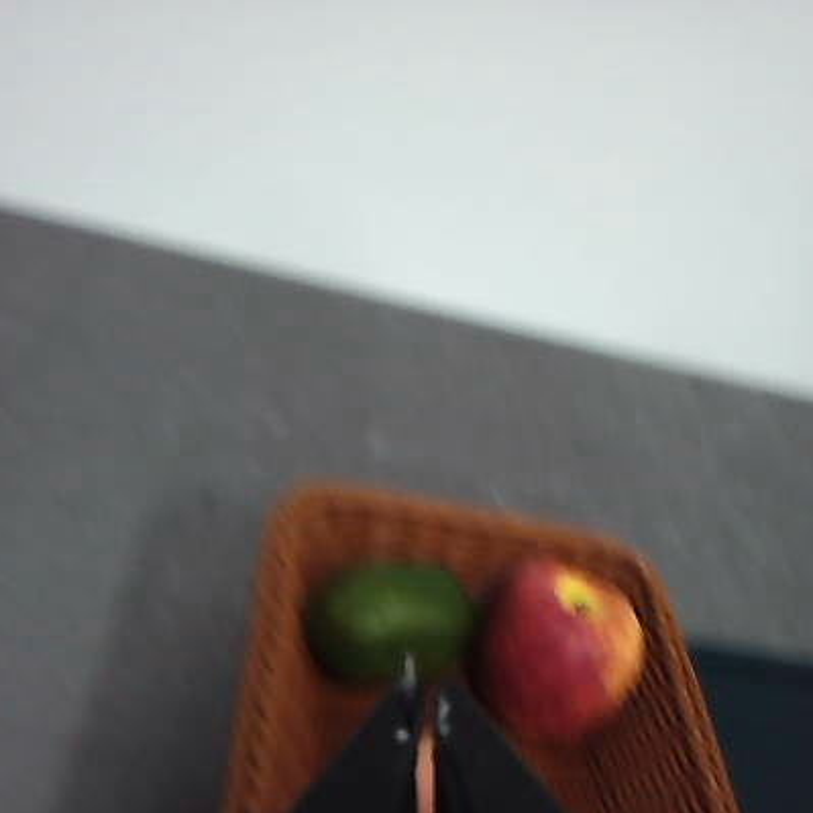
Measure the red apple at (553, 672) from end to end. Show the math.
Actual span ≈ 7.8 cm
Endpoints: (530, 736), (591, 574)
Apparent span = √((591 − 530)² + (736 − 574)²) = 173 px
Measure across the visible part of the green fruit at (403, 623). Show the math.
Actual span ≈ 7.4 cm
Endpoints: (306, 623), (473, 623)
Apparent span = 473 − 306 = 167 px
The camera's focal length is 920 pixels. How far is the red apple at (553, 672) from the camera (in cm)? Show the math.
Depth = focal length × actual span / apparent span = 920 × 7.8 / 173 = 41.5 cm
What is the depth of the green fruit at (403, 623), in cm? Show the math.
Depth = focal length × actual span / apparent span = 920 × 7.4 / 167 = 40.8 cm
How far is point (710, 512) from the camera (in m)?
0.639
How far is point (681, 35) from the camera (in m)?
0.630
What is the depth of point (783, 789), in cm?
46.2
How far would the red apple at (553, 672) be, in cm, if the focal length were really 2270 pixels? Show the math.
Depth = focal length × actual span / apparent span = 2270 × 7.8 / 173 = 102.3 cm
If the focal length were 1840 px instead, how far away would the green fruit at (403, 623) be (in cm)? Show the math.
Depth = focal length × actual span / apparent span = 1840 × 7.4 / 167 = 81.5 cm
